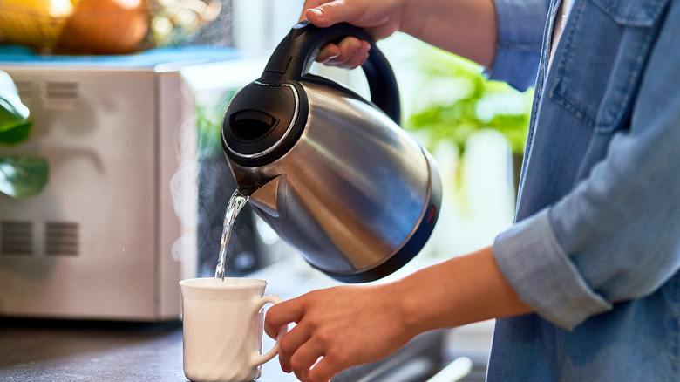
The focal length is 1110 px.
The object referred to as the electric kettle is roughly 236 mm long.
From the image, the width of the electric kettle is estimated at 162 mm.
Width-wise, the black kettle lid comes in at 91 mm.
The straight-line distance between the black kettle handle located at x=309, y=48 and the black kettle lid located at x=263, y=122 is 110 mm.
